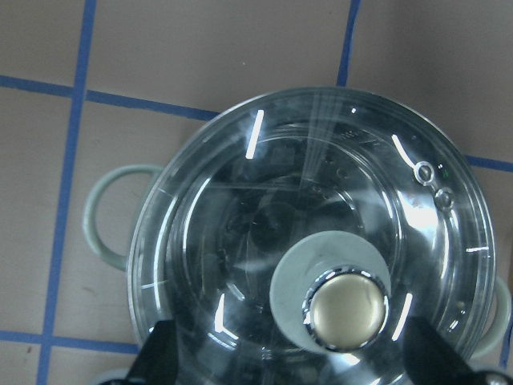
> From where this photo was taken, how far away is the metal knob, in mm? Reply in plain English.
Seen from the camera, the metal knob lies at a depth of 185 mm.
> How wide is the metal knob from the gripper's point of view, in mm? Reply in plain English.
Edge to edge, the metal knob spans 40 mm.
